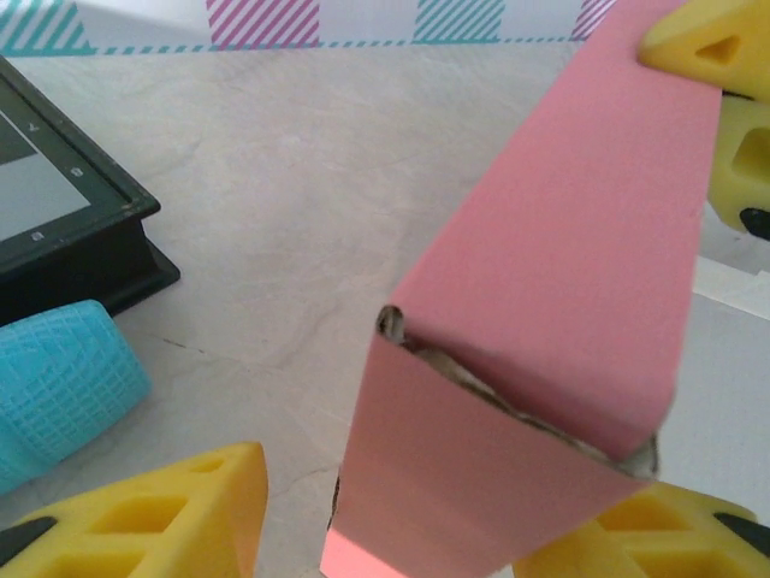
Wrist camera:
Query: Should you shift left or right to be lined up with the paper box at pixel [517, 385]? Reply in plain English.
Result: Right, as far as I can tell.
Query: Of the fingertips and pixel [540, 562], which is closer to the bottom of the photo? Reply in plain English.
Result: Pixel [540, 562] is closer to the bottom edge than the fingertips.
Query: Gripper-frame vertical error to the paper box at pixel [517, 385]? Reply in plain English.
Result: Offset is 1.7 inches up.
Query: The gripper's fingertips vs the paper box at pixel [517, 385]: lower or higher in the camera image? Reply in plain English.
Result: The gripper's fingertips are lower in the camera image.
